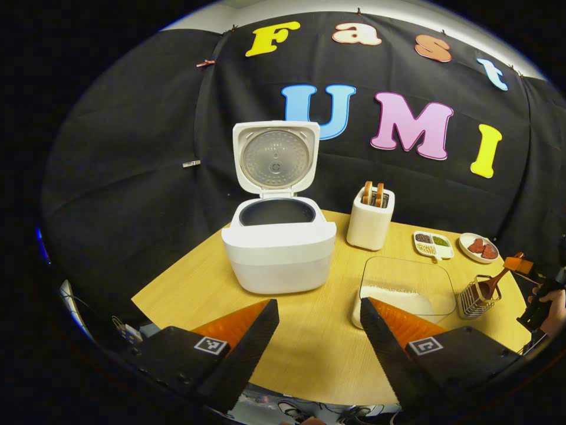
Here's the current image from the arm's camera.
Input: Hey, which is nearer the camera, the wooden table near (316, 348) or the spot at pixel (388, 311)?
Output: The spot at pixel (388, 311) sits closer.
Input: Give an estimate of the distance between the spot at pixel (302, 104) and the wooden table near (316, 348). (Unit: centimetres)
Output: I'd say 94.2 cm.
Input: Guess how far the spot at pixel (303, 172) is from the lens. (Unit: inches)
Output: Its depth is about 21.9 in.
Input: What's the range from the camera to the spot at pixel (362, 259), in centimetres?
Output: I'd say 51.2 cm.
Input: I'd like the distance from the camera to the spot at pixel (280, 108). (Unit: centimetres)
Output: The camera is 74.5 cm from the spot at pixel (280, 108).
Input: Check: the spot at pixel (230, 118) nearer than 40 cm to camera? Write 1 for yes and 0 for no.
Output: 0
